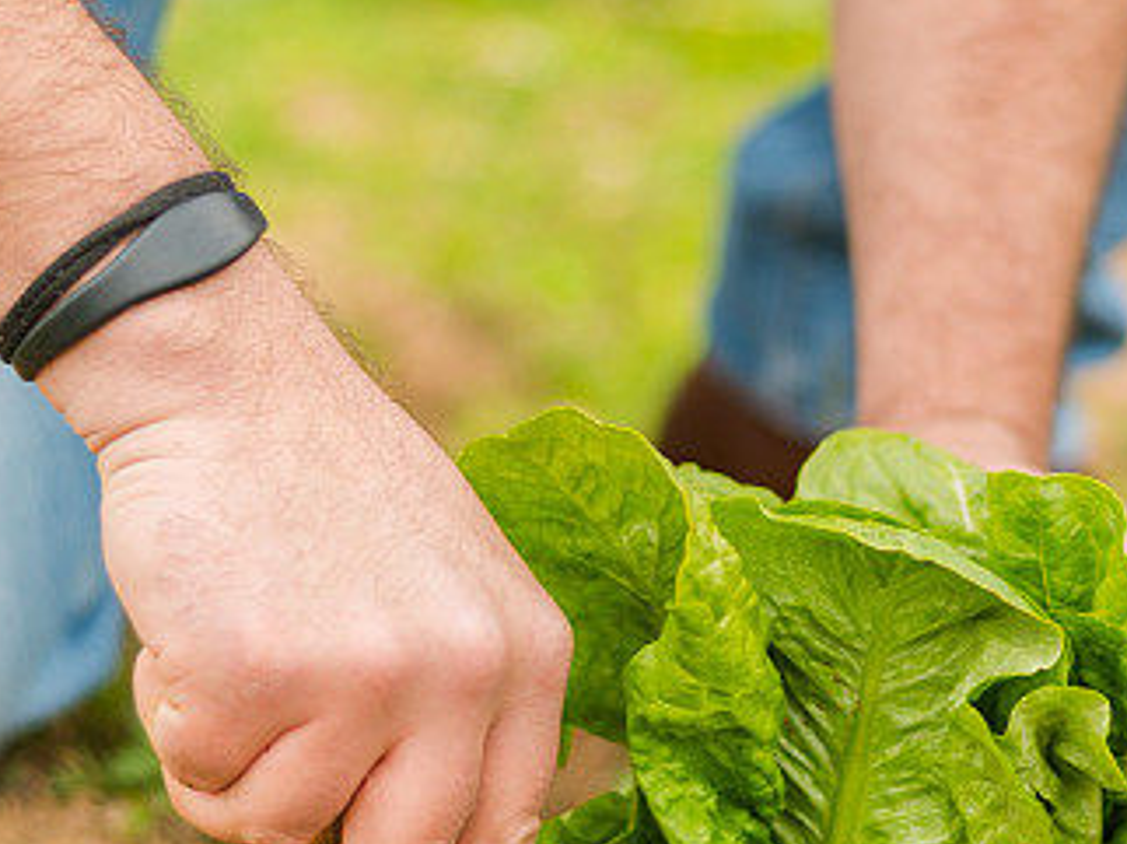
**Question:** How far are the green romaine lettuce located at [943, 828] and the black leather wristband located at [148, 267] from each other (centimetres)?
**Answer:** 24.9

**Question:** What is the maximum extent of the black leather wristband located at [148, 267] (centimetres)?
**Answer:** 7.1

